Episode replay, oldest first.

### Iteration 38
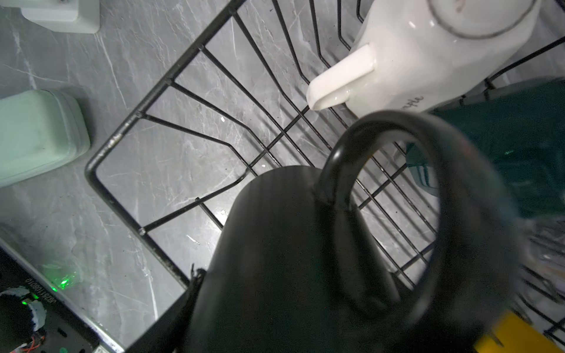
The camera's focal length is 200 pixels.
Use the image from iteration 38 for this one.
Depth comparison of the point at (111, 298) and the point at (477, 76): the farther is the point at (111, 298).
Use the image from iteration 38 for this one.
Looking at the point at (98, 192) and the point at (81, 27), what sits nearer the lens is the point at (98, 192).

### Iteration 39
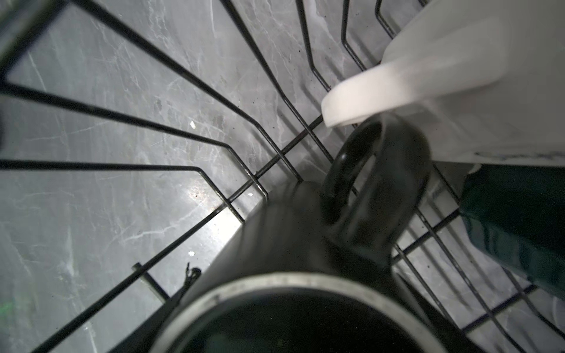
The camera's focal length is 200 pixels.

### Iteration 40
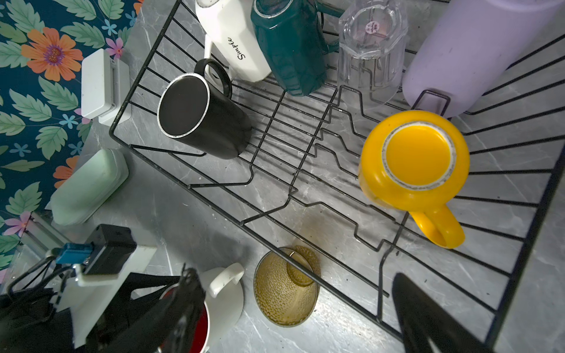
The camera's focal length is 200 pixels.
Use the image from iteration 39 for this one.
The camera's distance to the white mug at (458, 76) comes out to 2.2 inches.
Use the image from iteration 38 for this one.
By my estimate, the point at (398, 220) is 9.0 inches from the camera.
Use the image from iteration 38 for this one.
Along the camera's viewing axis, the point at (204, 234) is 9.7 inches out.
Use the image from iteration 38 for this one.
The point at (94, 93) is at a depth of 9.4 inches.
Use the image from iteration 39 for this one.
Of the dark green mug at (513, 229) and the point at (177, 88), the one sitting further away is the point at (177, 88).
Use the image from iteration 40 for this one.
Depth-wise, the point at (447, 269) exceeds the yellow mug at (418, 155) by 3.3 inches.
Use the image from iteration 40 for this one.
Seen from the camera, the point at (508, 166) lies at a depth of 9.4 inches.
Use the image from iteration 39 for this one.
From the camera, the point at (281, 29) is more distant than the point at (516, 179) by 1.8 inches.
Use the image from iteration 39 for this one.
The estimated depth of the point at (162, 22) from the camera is 5.9 inches.
